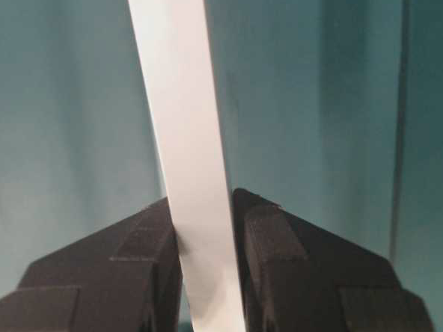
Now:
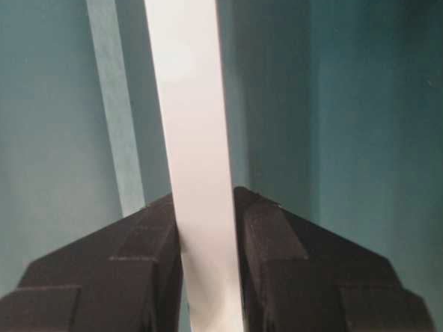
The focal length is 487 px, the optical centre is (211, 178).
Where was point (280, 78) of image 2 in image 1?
[238, 14]
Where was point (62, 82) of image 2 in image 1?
[111, 22]
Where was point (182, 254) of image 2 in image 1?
moved
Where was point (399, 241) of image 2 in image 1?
[319, 119]
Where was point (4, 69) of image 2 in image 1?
[78, 15]
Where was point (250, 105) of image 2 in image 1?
[222, 32]
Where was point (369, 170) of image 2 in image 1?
[296, 71]
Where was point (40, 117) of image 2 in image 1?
[98, 44]
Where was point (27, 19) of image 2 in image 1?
out of view
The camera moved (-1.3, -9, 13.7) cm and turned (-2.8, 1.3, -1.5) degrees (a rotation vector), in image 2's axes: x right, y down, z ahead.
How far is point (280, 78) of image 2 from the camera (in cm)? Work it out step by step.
Match in image 1: (238, 14)
Lens distortion: small
Corrected for the turn = (238, 14) rotated by (2.8, -1.3, 1.5) degrees = (232, -12)
Shift in y = -12 - 78 = -90 px
Pixels from centre = -12 - 178 = -190 px
Depth = (focal length * move down - pixels from centre * move ahead) / shift = (487 * (-9) - (-190) * 13.7) / (-90) = (-4383 - (-2603)) / (-90) = -1780 / (-90) = 19.8 cm
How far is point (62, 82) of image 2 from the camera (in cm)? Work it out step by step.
Match in image 1: (111, 22)
Lens distortion: small
Corrected for the turn = (111, 22) rotated by (2.8, -1.3, 1.5) degrees = (102, -8)
Shift in y = -8 - 82 = -90 px
Pixels from centre = -8 - 178 = -186 px
Depth = (focal length * move down - pixels from centre * move ahead) / shift = (487 * (-9) - (-186) * 13.7) / (-90) = (-4383 - (-2548.2)) / (-90) = -1834.8 / (-90) = 20.4 cm
